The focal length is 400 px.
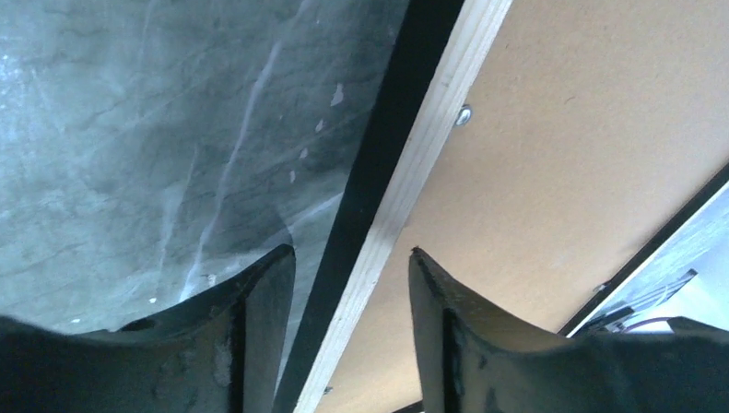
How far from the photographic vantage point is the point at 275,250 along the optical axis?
133mm

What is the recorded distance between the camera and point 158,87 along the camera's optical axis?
0.308 feet

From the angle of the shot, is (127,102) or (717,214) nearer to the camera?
(127,102)

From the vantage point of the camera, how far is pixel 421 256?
0.127 meters

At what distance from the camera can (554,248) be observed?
274mm

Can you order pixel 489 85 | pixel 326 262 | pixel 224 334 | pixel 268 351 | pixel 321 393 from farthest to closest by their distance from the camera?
pixel 321 393 → pixel 326 262 → pixel 489 85 → pixel 268 351 → pixel 224 334

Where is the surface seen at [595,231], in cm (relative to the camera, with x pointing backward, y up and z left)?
(-29.5, -1.9, -17.3)

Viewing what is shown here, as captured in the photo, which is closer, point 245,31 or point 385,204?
point 245,31

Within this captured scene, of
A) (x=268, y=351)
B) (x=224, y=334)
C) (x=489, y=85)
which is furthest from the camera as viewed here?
(x=489, y=85)

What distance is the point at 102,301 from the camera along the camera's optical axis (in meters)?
0.130

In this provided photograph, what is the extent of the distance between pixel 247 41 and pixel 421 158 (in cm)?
6.8

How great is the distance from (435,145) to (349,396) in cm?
21.2

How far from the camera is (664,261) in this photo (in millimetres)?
493

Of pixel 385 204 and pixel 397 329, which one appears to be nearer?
pixel 385 204

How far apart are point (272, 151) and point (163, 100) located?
33 mm

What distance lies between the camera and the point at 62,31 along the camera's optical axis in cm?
7.9

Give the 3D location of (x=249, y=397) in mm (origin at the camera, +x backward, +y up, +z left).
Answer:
(-91, -44, 26)

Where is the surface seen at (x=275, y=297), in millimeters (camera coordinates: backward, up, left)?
(-115, -26, 26)

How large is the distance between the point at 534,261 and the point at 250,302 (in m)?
0.232

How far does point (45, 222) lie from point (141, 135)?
0.117 ft

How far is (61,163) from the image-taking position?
0.313ft

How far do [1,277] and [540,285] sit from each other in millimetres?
314

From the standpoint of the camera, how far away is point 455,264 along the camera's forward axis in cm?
22.0
